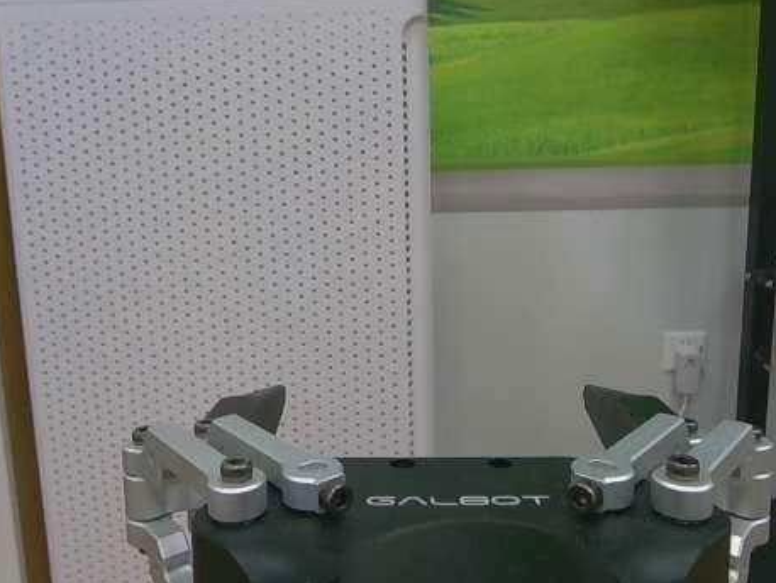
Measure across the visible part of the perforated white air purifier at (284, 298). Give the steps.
Physical size ≈ 53.7 cm
Edges: (23, 309), (428, 293)
Apparent size = √((428 - 23)² + (309 - 293)²) = 405 px
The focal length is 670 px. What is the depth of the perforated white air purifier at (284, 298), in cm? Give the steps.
Distance = focal length · physical size / apparent size = 670 · 53.7 / 405 = 88.8 cm
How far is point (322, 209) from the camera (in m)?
0.837
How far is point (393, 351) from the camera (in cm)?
86.3
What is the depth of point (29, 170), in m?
0.849
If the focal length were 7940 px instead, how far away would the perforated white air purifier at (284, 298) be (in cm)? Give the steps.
Distance = focal length · physical size / apparent size = 7940 · 53.7 / 405 = 1052.8 cm
